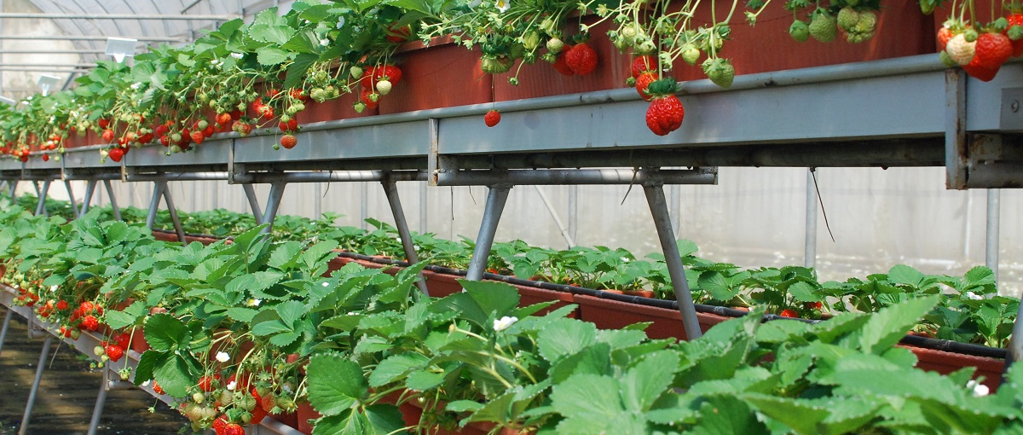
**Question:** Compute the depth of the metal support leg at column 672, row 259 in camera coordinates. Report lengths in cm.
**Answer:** 288.3

